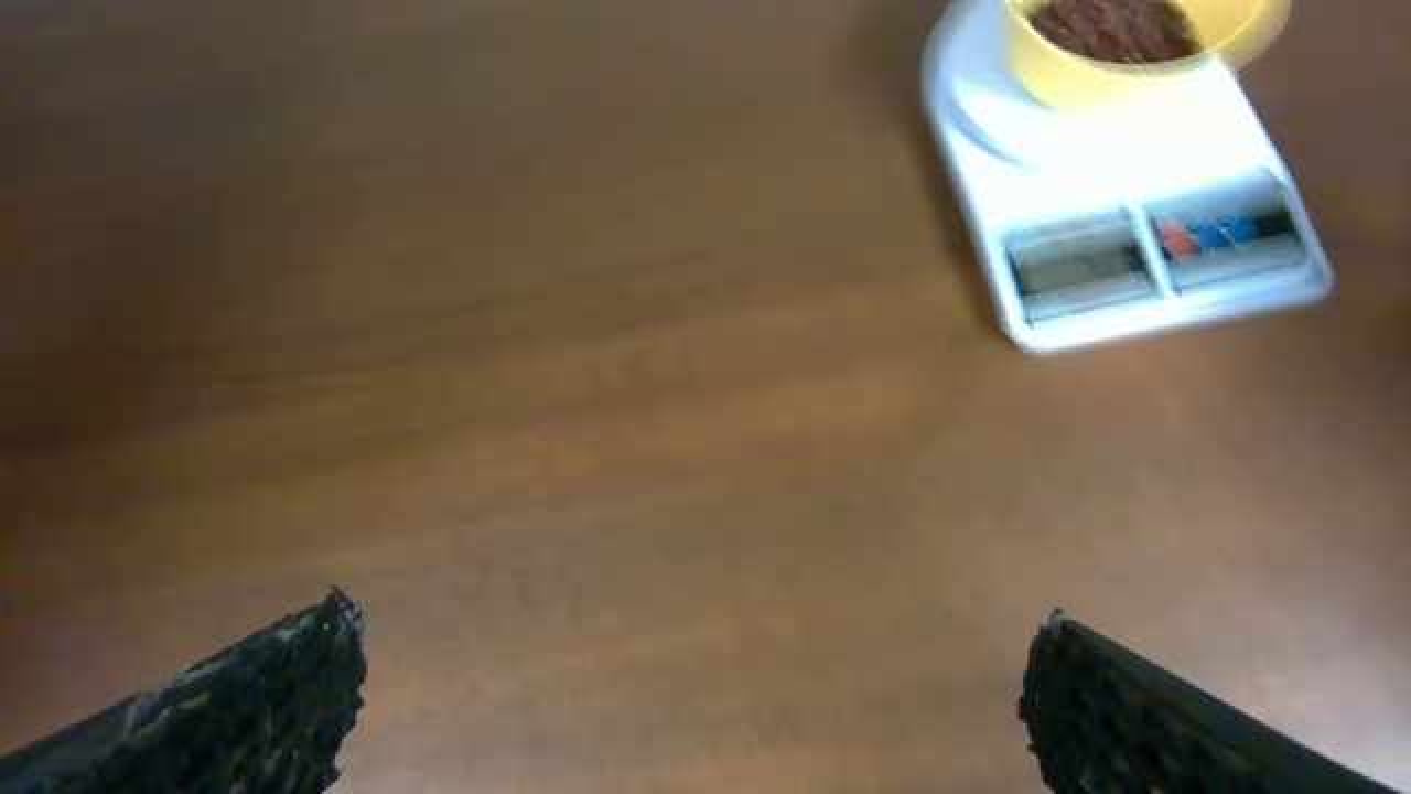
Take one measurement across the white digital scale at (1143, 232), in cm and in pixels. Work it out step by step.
Physical size ~ 15.8 cm
Edge pixels: (967, 210), (1251, 110)
Size in pixels = sqrt((1251 - 967)**2 + (210 - 110)**2) = 301 px
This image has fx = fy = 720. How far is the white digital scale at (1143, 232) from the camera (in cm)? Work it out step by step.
Depth = focal length * physical size / size in pixels = 720 * 15.8 / 301 = 37.8 cm
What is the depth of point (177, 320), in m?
0.44
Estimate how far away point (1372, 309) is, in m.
0.35
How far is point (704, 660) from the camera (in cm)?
33.4
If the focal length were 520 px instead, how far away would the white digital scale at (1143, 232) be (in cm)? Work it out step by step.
Depth = focal length * physical size / size in pixels = 520 * 15.8 / 301 = 27.3 cm
